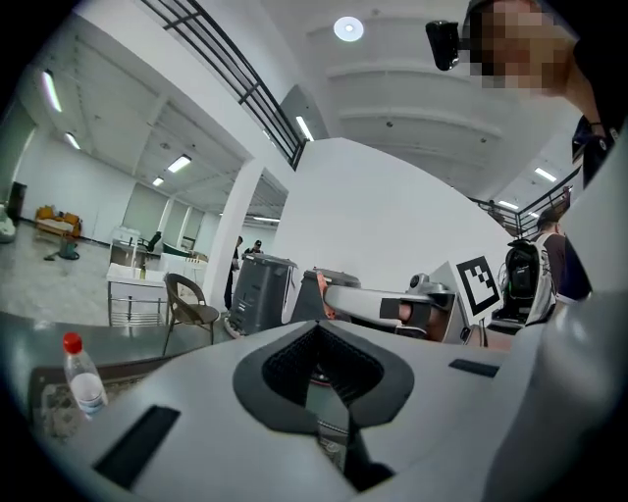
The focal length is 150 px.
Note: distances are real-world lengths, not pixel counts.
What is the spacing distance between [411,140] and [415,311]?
6.24 m

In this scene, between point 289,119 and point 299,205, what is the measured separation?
12.347 feet

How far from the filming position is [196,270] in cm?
282.1

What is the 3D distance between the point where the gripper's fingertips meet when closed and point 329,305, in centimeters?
4.8

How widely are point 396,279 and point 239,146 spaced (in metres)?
2.65

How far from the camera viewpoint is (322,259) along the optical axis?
83.16 inches

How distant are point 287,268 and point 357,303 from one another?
63.29 inches

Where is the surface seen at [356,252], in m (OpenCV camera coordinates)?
(0.563, 0.034, 1.955)

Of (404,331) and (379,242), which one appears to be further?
(379,242)

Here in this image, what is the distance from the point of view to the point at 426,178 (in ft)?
5.85

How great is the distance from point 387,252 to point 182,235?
23.149 feet

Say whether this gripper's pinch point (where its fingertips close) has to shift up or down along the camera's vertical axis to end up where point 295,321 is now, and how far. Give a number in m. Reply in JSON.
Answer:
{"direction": "down", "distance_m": 0.614}

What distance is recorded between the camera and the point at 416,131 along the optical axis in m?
3.46

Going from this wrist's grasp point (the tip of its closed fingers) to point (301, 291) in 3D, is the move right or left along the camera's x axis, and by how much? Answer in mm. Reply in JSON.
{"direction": "left", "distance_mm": 131}

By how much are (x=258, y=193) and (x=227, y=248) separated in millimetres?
2313

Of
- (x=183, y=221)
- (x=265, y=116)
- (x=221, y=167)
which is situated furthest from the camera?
(x=183, y=221)

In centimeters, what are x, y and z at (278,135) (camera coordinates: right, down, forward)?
(-67.0, -209.2, 227.5)

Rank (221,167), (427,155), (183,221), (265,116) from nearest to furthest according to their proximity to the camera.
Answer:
(265,116), (221,167), (427,155), (183,221)

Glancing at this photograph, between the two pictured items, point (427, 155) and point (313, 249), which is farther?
point (427, 155)

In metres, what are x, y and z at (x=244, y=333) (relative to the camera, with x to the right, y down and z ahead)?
(-0.770, 0.925, 1.415)

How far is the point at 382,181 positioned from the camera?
2025mm

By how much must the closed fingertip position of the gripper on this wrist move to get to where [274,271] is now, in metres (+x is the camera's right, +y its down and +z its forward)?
(-0.440, 0.172, 1.427)

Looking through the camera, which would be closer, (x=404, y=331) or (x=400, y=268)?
(x=404, y=331)

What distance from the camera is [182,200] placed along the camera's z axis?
4606 millimetres

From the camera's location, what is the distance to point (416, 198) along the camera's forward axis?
5.882ft

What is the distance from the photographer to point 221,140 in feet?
5.80

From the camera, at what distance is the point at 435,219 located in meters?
1.65
